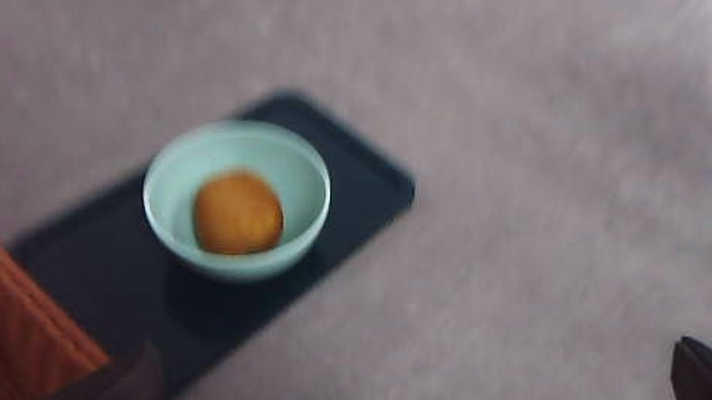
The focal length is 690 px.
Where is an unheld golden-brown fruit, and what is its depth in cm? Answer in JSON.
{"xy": [236, 208], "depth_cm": 46.7}
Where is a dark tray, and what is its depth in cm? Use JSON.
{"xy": [100, 261], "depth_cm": 48.1}
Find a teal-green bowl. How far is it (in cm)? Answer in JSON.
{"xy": [263, 148], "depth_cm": 51.7}
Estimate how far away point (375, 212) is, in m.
0.54
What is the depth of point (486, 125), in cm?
62.8
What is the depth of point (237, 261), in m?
0.45
